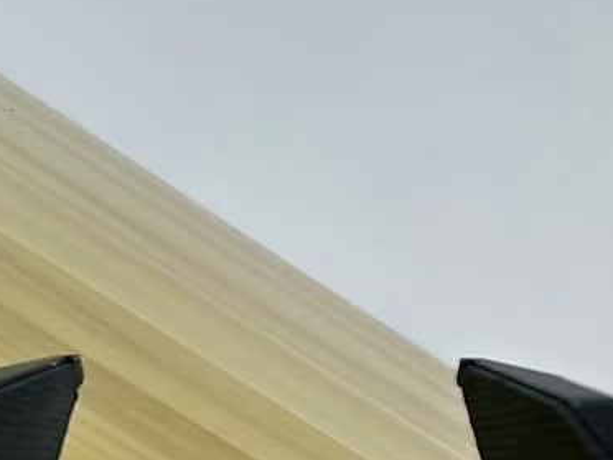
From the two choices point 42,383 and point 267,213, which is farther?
point 267,213

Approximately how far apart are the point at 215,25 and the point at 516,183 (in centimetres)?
37.9

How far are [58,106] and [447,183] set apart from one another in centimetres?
45.9

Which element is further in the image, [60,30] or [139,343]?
[60,30]

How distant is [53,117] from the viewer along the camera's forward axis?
0.57 metres

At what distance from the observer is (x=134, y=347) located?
27.1 cm

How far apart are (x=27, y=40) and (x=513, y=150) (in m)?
0.56

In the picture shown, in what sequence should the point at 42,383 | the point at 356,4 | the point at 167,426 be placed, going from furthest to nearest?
the point at 356,4
the point at 167,426
the point at 42,383

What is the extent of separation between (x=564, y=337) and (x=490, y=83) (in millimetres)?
325

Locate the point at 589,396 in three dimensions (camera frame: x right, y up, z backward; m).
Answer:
(0.038, -0.023, -0.069)

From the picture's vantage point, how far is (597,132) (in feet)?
1.97

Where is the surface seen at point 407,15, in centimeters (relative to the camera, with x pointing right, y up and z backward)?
(10.2, 21.6, -57.0)

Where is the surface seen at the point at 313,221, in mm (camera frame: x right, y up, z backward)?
(8, 9, -618)

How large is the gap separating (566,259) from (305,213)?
1.039ft

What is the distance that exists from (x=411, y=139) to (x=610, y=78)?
0.686 ft

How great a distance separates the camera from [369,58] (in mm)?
581

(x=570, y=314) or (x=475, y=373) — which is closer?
(x=475, y=373)

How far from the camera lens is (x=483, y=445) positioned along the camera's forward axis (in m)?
0.09

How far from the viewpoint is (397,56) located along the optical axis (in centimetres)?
58.1

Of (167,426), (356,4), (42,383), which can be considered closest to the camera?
(42,383)

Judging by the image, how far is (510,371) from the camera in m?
0.08

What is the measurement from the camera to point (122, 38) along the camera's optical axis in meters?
0.57

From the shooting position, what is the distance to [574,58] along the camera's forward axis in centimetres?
58.4
